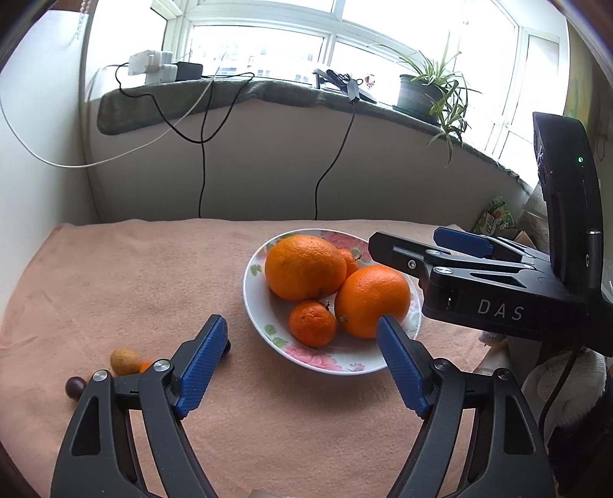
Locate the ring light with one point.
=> The camera can't see the ring light from here.
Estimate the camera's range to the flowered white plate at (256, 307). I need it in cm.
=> Roughly 19 centimeters from the viewpoint.
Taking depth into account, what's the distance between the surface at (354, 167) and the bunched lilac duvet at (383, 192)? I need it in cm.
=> This photo doesn't show any bunched lilac duvet.
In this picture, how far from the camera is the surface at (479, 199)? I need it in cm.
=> 64 centimeters or so.
